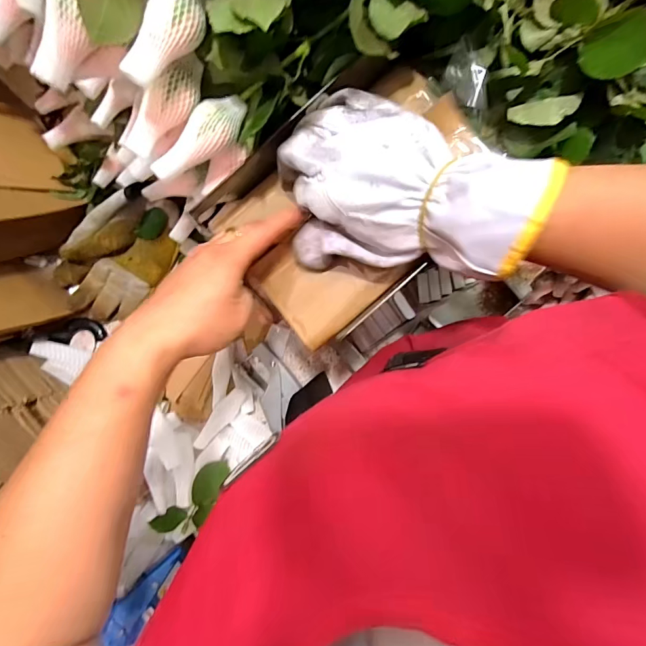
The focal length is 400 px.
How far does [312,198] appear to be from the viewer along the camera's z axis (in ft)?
0.929

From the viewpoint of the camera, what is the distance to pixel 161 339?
253mm

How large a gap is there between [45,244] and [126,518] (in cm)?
39.3

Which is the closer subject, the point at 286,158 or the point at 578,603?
the point at 578,603

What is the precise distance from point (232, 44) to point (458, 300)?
0.357m

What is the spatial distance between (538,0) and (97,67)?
0.334 m

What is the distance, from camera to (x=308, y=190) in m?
0.285

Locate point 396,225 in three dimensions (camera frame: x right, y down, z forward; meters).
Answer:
(0.050, -0.067, 0.273)

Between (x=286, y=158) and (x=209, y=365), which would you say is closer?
(x=286, y=158)

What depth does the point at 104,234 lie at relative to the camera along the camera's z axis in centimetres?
46.5

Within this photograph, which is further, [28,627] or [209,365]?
[209,365]

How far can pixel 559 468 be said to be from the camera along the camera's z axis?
0.127 m

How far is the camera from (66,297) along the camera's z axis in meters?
0.496

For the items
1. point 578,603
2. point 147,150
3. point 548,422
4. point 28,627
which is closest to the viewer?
point 578,603

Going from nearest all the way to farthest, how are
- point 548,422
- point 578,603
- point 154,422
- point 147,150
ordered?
point 578,603 < point 548,422 < point 147,150 < point 154,422

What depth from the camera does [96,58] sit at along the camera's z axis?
258 mm

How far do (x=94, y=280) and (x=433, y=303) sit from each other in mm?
420

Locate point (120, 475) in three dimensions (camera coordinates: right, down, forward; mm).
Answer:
(-123, 94, 240)

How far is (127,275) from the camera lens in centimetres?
49.6

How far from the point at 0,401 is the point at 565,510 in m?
0.497

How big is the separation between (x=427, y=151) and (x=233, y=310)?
0.172 meters

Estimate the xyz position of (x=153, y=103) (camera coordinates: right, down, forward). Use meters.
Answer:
(-0.116, -0.151, 0.272)

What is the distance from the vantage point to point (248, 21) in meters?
0.234
